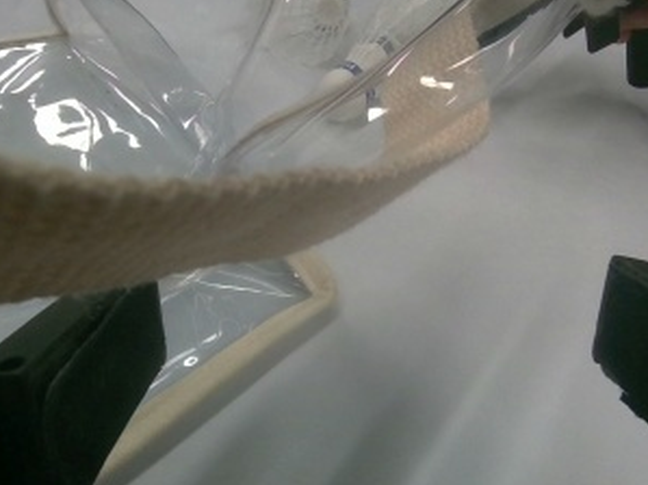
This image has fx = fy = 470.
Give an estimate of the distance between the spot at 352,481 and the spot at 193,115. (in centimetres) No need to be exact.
19 centimetres
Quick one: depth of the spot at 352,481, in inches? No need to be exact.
5 inches
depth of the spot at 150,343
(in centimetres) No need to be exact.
8 centimetres
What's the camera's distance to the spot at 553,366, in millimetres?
175 millimetres
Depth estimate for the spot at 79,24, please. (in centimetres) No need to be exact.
29 centimetres
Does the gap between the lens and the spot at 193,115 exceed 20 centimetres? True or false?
True
